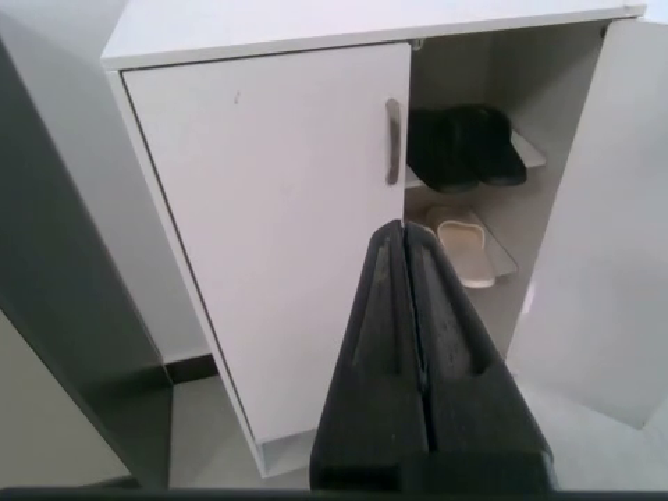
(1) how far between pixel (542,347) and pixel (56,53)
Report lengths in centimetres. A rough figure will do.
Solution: 80cm
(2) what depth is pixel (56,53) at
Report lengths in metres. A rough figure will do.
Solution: 0.58m
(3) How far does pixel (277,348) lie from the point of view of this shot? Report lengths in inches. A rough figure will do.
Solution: 23in
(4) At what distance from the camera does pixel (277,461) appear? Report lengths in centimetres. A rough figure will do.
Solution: 81cm
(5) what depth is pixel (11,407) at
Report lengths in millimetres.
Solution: 556mm
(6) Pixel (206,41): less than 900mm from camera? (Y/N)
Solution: Y
